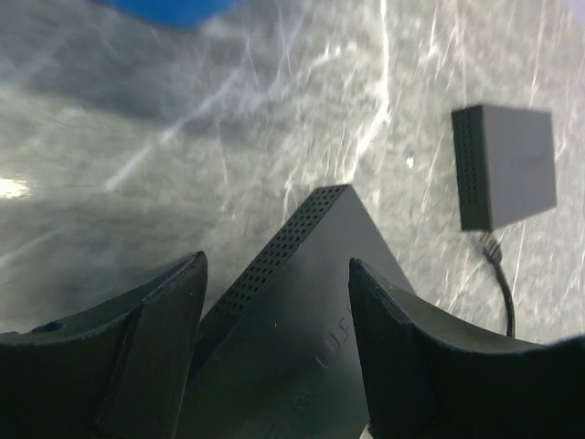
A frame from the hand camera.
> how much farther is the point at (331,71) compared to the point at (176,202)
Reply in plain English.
About 5.6cm.
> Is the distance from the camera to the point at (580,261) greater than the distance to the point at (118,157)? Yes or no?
Yes
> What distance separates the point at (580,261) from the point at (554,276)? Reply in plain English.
I get 11.6cm.
